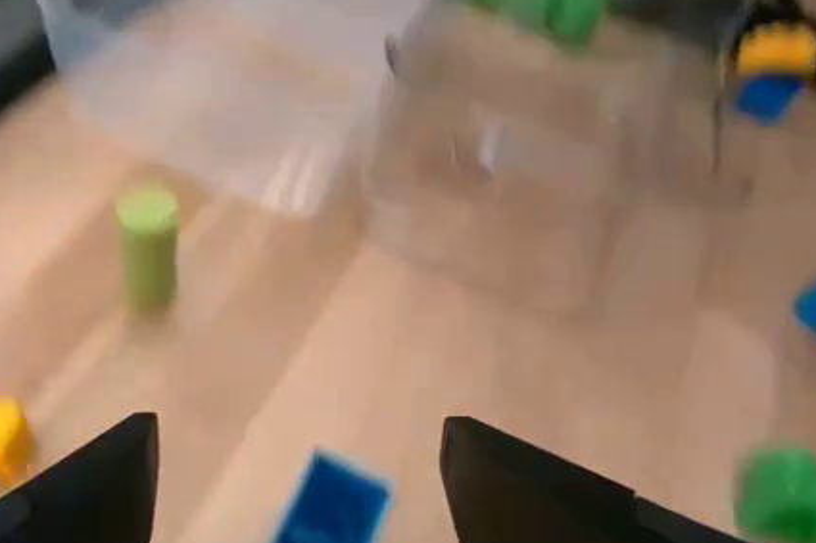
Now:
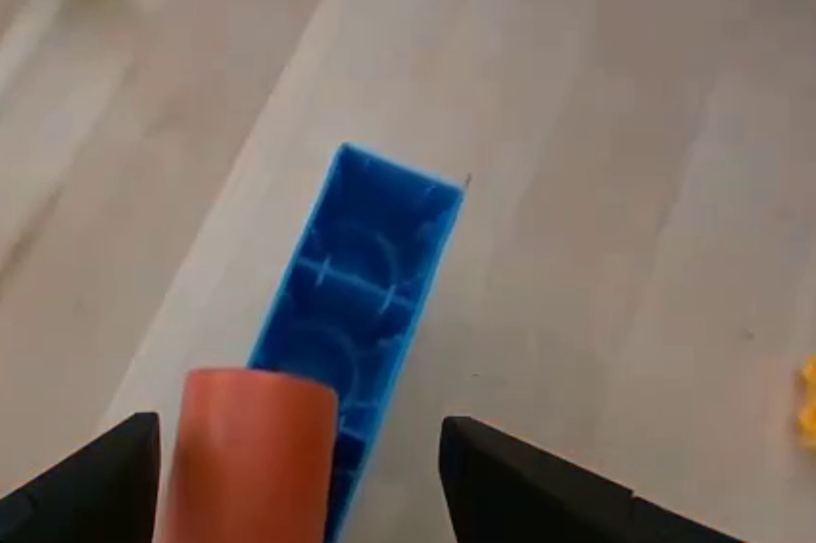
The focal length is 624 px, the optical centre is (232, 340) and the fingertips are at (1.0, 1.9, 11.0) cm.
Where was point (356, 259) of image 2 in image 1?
[321, 529]
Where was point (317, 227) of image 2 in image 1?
[298, 507]
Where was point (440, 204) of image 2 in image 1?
[379, 498]
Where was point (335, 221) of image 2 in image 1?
[310, 505]
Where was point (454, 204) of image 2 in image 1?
[387, 497]
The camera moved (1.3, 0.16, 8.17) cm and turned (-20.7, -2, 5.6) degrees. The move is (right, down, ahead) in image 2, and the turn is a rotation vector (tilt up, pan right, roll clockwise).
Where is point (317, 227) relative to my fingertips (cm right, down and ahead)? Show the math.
Match in image 1: (298, 507)
Lens distortion: small
Corrected for the turn = (298, 507) rotated by (20.7, 2, -5.6) degrees = (323, 270)
Shift in y = 270 - 227 = 43 px
Pixels from centre = 270 - 340 = -70 px
Depth = (focal length · move down - pixels from centre · move ahead) / shift = (624 · 0.16 - (-70) · 8.17) / 43 = (99.84 - (-571.9)) / 43 = 671.74 / 43 = 15.6 cm
Right of the camera = (x - centre x) · depth / focal length = (317 - 232) · 15.6 / 624 = 2.1 cm
Down from the camera = (y - centre y) · depth / focal length = (227 - 340) · 15.6 / 624 = -2.8 cm
From the fingertips = (right, down, depth) - fingertips = (2.1, -2.8, 15.6) - (1.0, 1.9, 11.0) = (1.1, -4.7, 4.6) cm
Between the fingers? no
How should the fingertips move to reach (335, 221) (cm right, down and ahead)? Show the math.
Match in image 1: (310, 505)
Lens distortion: small
Corrected for the turn = (310, 505) rotated by (20.7, 2, -5.6) degrees = (335, 267)
Shift in y = 267 - 221 = 46 px
Pixels from centre = 267 - 340 = -73 px
Depth = (focal length · move down - pixels from centre · move ahead) / shift = (624 · 0.16 - (-73) · 8.17) / 46 = (99.84 - (-596.41)) / 46 = 696.25 / 46 = 15.1 cm
Right of the camera = (x - centre x) · depth / focal length = (335 - 232) · 15.1 / 624 = 2.5 cm
Down from the camera = (y - centre y) · depth / focal length = (221 - 340) · 15.1 / 624 = -2.9 cm
From the fingertips = (right, down, depth) - fingertips = (2.5, -2.9, 15.1) - (1.0, 1.9, 11.0) = (1.5, -4.8, 4.1) cm
Between the fingers? no
